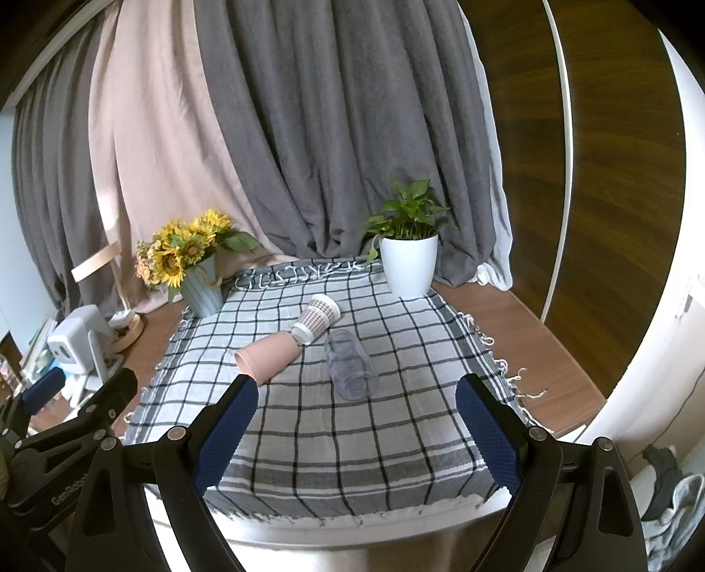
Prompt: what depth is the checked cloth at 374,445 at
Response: 33.8 cm

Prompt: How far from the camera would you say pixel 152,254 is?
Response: 49.0 cm

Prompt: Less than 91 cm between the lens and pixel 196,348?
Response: Yes

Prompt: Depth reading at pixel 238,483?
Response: 28.8 cm

